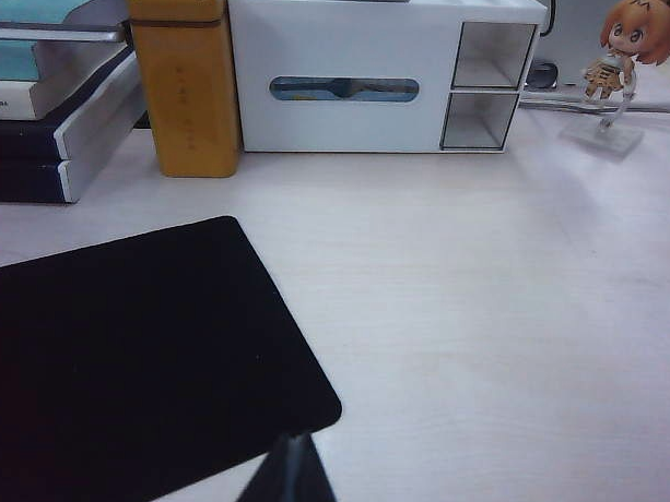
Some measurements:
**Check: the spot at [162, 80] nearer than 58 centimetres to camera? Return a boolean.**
True

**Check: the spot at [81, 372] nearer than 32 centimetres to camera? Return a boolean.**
True

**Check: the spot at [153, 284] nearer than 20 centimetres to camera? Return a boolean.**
False

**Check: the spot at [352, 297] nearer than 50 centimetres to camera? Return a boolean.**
True

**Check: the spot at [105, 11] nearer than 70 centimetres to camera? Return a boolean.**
True

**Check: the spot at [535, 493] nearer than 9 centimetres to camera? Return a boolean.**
False

